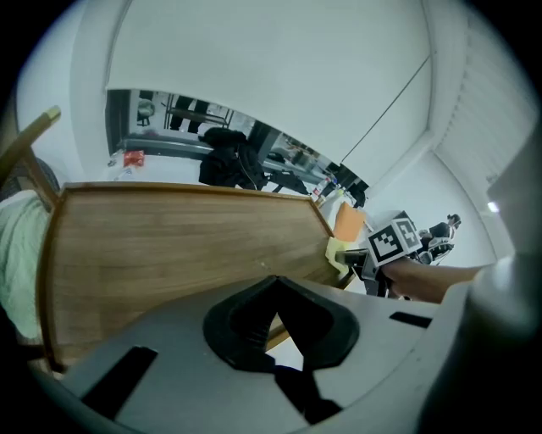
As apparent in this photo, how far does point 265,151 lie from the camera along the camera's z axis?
0.81 meters

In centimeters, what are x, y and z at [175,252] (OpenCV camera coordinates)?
(-14.3, 5.4, 15.6)

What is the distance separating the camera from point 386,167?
1.76 metres

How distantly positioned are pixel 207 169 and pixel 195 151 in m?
0.19

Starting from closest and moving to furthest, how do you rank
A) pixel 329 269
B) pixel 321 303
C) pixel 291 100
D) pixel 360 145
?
pixel 321 303, pixel 329 269, pixel 291 100, pixel 360 145

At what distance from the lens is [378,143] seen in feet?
3.70

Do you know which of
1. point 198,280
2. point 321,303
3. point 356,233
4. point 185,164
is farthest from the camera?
point 356,233

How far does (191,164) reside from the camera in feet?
2.09

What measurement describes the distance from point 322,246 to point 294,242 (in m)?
0.10

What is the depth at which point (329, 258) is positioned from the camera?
12.41 inches

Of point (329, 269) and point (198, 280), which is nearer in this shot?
point (198, 280)

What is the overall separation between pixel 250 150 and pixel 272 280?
2.638ft

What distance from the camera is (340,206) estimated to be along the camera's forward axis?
46.22 inches

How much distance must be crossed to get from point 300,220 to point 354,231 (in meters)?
1.24

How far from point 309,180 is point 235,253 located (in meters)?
1.38

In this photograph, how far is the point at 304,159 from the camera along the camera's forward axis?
5.232ft

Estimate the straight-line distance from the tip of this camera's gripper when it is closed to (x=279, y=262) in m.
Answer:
0.14

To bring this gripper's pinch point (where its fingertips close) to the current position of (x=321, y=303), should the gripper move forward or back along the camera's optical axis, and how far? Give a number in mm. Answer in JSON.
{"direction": "back", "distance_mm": 47}

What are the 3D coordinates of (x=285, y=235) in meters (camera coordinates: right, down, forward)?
(0.028, 0.047, 0.292)

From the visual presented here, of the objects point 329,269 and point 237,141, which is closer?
point 329,269

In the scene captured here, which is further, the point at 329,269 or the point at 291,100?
the point at 291,100

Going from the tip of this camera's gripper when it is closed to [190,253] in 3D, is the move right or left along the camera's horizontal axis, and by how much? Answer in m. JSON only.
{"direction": "left", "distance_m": 0.132}

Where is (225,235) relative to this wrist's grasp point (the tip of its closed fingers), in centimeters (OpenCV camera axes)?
(-9.3, -1.7, 10.5)

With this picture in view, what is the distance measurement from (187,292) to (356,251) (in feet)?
1.09

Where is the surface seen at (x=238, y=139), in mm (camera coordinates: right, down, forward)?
(-256, -547, 831)

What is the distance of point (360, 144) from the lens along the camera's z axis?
3.432 feet

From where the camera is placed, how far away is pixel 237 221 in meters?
0.24
